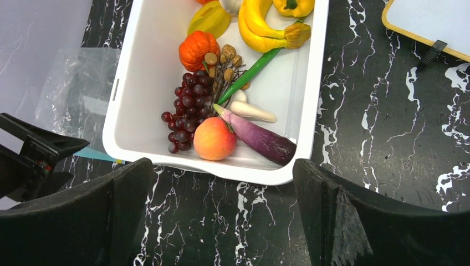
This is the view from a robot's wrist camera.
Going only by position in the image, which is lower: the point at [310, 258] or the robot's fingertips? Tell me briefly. The point at [310, 258] is lower in the image.
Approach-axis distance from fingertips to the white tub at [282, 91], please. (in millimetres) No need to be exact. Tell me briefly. 246 mm more.
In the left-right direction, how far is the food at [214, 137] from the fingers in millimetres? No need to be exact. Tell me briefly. Around 21 mm left.
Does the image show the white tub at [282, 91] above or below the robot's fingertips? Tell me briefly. The white tub at [282, 91] appears above the robot's fingertips in the image.
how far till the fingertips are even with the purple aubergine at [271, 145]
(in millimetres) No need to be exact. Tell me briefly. Something like 141 mm.
